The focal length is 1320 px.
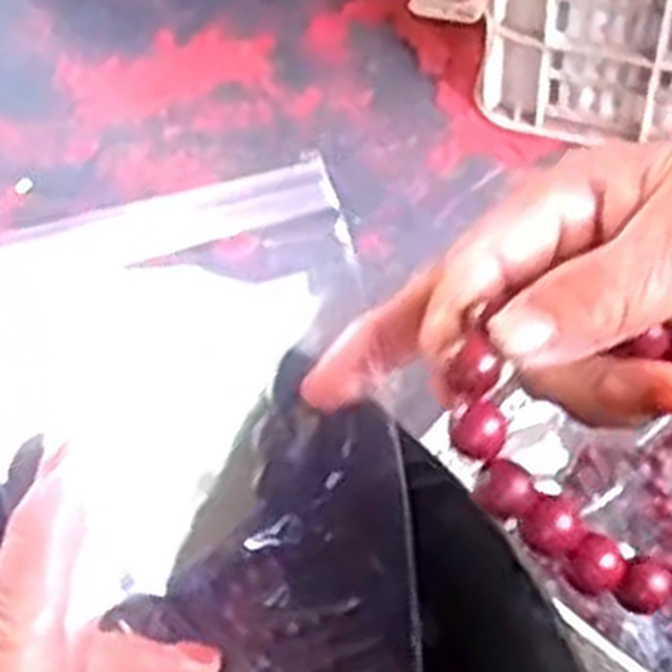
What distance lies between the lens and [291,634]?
2.607 ft

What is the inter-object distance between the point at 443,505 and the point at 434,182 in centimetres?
43.5

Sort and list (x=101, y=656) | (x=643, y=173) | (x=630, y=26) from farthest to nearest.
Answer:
(x=630, y=26), (x=643, y=173), (x=101, y=656)

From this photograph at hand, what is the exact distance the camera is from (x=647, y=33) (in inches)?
38.49

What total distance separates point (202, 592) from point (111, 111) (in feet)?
1.68

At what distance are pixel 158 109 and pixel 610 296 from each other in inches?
35.05

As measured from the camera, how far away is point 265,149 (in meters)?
1.11

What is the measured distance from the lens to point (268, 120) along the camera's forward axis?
1.12m

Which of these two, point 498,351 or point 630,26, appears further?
point 630,26

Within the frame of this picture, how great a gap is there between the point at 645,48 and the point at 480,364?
0.74m

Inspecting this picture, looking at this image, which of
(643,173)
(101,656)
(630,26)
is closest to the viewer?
(101,656)

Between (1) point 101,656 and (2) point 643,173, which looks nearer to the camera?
(1) point 101,656

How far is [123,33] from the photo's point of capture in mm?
1194

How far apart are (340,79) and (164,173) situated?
17.4 cm

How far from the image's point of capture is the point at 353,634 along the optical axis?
2.650 ft

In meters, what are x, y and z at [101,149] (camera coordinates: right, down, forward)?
(-0.198, -0.158, 1.121)

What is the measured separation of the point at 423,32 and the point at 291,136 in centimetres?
14.7

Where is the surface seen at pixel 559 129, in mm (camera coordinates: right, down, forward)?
(182, -168, 1077)

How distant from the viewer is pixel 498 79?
106.8cm

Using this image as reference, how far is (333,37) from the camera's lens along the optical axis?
1180 millimetres

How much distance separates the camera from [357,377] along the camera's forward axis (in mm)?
354

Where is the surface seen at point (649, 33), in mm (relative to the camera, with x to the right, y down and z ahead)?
(231, -223, 977)
